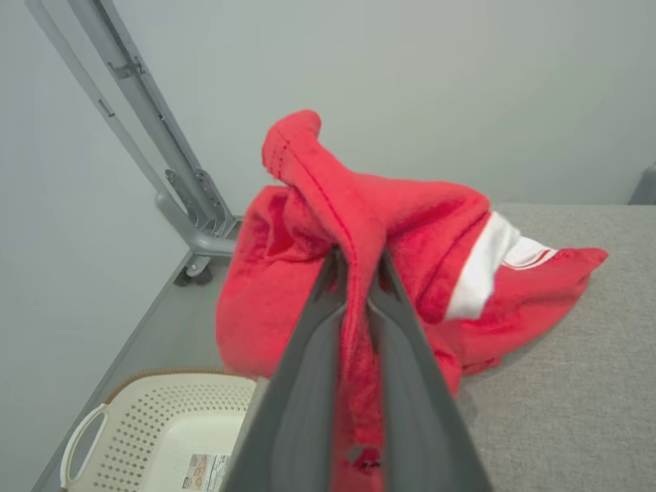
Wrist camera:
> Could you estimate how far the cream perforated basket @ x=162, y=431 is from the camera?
~629 mm
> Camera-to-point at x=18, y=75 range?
~502 mm
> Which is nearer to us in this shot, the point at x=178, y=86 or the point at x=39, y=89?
the point at x=39, y=89
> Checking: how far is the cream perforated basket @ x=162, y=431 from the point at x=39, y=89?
~620 mm
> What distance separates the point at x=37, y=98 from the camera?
~531 mm
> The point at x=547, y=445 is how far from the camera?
~218 mm
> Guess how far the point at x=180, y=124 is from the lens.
~766 mm
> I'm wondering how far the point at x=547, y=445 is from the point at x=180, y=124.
~840 mm
